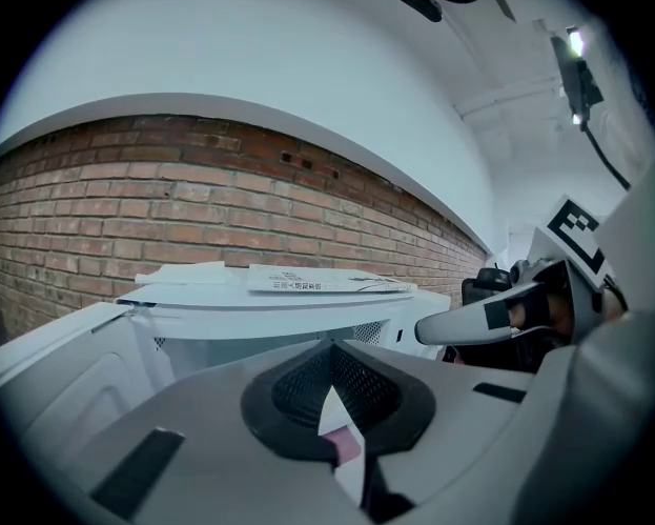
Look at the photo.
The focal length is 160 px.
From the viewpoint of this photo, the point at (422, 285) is ninety-one centimetres away.
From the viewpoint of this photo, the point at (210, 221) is thirty-nine centimetres away.
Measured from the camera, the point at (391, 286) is twenty-three centimetres away.
